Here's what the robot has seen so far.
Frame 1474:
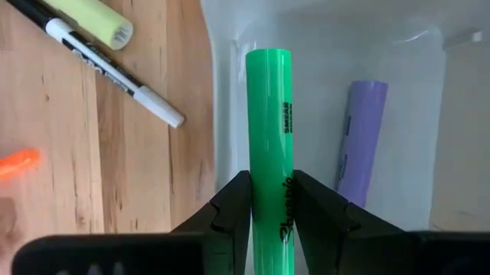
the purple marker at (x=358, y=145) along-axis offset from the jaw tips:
0.031 m.
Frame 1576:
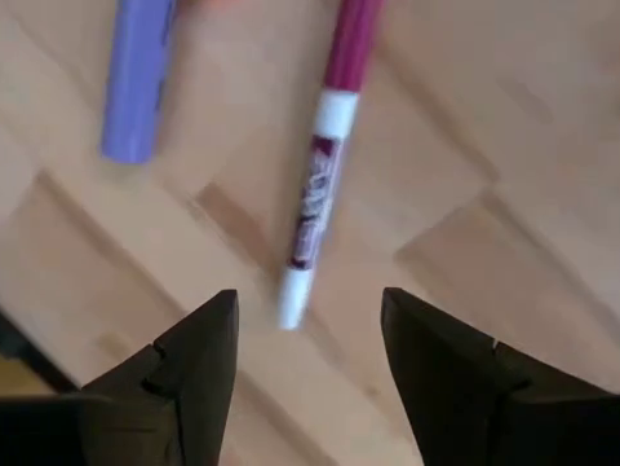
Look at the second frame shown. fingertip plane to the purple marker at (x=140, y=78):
0.048 m.
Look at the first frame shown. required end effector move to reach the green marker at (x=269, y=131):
Left 0.003 m; up 0.025 m; back 0.008 m.
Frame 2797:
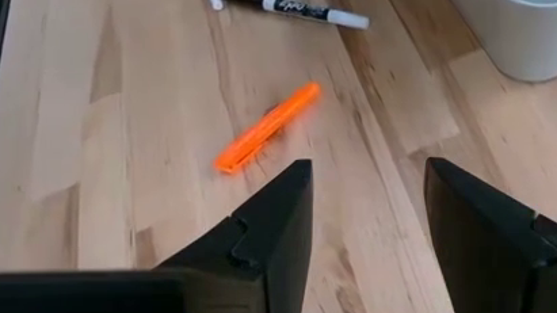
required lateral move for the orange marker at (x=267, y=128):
Left.
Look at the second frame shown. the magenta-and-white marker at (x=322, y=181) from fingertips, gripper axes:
Right 0.005 m; up 0.023 m; forward 0.039 m.
